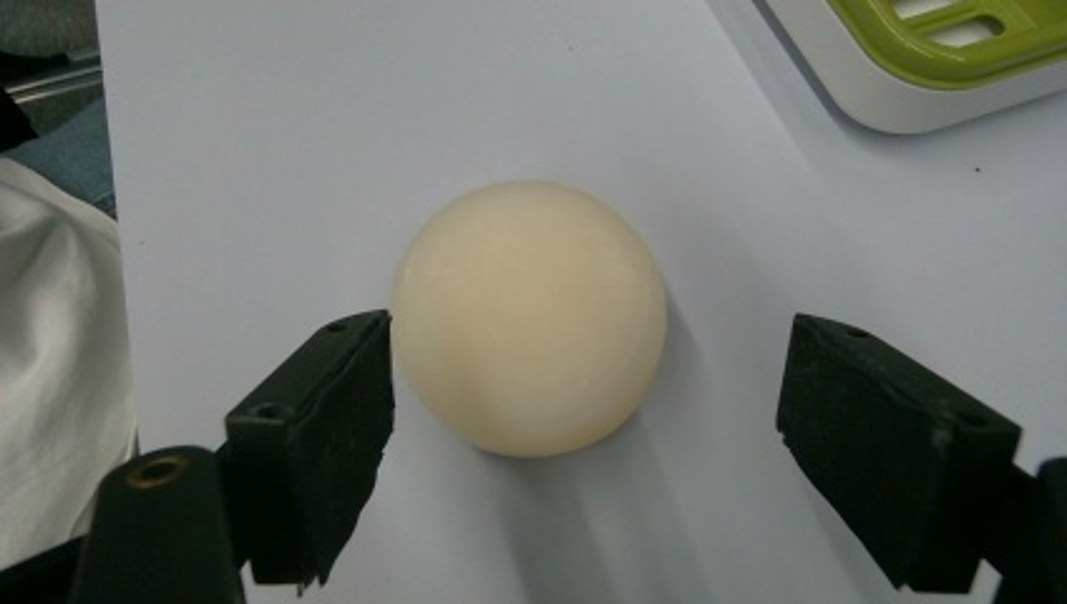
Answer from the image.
1. open gripper how much for the cream round soap bar, in cm?
roughly 6.5 centimeters
2. Tell me: the cream round soap bar or the square green soap dish, which is nearer the camera?
the cream round soap bar
